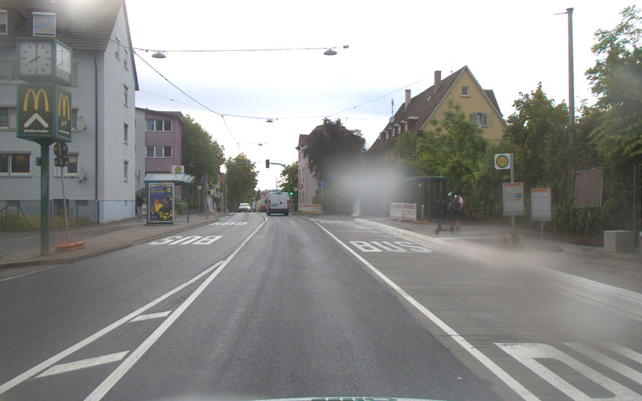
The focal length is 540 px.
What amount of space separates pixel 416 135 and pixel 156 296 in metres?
41.1

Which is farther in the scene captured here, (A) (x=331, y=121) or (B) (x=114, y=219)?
(A) (x=331, y=121)

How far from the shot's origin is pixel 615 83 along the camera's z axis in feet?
51.8

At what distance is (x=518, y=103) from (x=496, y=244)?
9.96m

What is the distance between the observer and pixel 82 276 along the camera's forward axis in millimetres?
11052

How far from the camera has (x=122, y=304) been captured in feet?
26.6

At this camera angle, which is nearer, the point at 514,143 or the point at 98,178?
the point at 514,143

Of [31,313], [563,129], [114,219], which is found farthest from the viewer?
[114,219]

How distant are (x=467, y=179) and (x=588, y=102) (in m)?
13.5

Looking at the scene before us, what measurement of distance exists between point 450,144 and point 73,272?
35.3 m

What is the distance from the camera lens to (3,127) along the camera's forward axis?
106 feet

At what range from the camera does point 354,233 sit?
24433 mm

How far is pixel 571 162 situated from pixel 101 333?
722 inches

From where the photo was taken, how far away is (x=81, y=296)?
8.81m

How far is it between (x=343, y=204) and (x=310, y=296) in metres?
42.2

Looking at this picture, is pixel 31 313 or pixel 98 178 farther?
pixel 98 178

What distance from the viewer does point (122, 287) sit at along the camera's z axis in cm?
966

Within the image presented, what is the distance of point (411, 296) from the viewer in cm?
866

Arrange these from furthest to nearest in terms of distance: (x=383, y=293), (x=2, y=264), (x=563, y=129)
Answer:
(x=563, y=129) → (x=2, y=264) → (x=383, y=293)

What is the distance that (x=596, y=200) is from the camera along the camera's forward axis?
18.1 meters

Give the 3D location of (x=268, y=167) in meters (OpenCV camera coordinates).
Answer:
(-7.24, -3.52, 67.29)

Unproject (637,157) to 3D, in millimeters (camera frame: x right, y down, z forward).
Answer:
(9123, -1099, 15833)

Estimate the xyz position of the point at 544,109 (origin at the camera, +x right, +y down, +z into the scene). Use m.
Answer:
(9.03, -3.48, 22.36)
